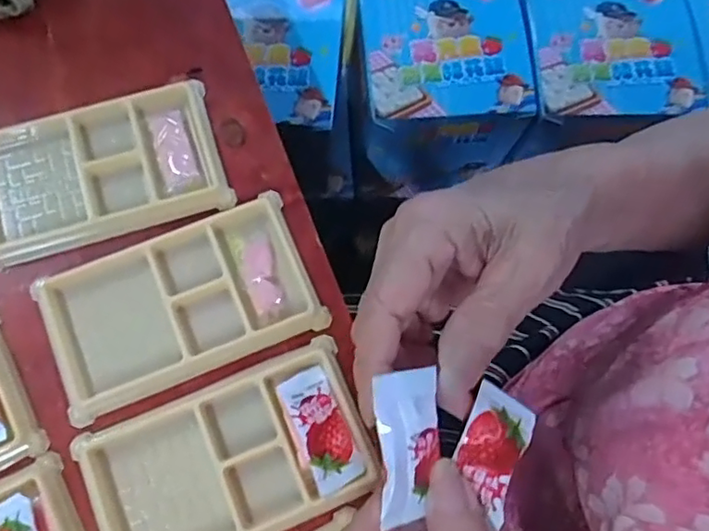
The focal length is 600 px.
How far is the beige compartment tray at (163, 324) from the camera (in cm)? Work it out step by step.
Edges: (54, 358), (300, 256)
Actual size ≈ 13.8 cm
Size in the image = √((300 - 54)² + (358 - 256)²) = 266 px
Depth = focal length · actual size / size in the image = 600 · 13.8 / 266 = 31.1 cm
